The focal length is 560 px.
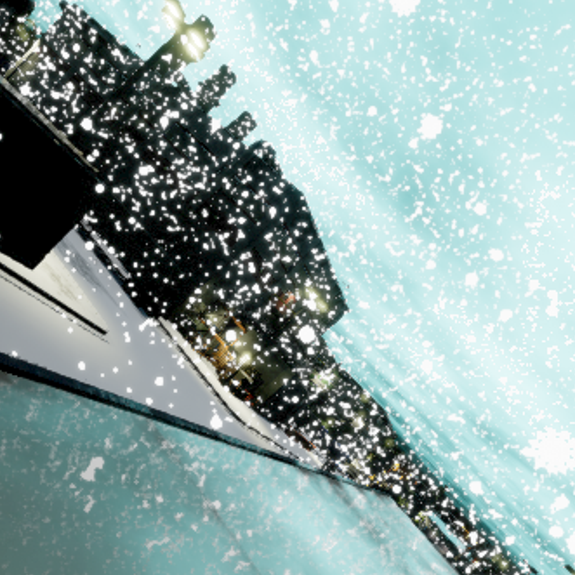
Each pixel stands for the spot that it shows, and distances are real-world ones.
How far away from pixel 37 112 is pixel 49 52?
5977 centimetres

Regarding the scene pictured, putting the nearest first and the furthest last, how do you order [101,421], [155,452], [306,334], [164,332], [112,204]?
[101,421] < [155,452] < [306,334] < [164,332] < [112,204]

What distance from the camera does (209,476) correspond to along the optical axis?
7.43 ft

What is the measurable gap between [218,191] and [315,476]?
44.7 m

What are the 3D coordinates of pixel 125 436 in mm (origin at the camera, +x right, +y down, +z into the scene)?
(-570, 528, 1850)

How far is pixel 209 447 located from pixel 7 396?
1380mm

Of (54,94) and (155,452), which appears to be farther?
(54,94)

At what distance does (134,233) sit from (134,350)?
16918mm

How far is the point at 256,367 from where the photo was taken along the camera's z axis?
5012 centimetres

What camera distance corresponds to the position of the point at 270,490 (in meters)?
2.93

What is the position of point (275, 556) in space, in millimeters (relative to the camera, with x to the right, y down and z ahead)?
(-50, 1095, 2156)

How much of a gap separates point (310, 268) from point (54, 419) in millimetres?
54437

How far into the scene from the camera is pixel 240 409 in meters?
40.4

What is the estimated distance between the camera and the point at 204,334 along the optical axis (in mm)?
50923

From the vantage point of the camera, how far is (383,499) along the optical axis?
7.73 metres

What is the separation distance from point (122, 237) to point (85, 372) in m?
25.7

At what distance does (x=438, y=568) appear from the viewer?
21.7ft

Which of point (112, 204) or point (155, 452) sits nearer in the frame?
point (155, 452)

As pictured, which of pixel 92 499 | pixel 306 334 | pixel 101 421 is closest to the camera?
pixel 92 499

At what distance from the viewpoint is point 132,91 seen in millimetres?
57598

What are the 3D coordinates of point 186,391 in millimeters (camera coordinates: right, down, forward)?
(-5296, 5473, 28038)

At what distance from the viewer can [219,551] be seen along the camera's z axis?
5.71 ft

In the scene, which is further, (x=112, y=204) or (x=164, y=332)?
(x=112, y=204)
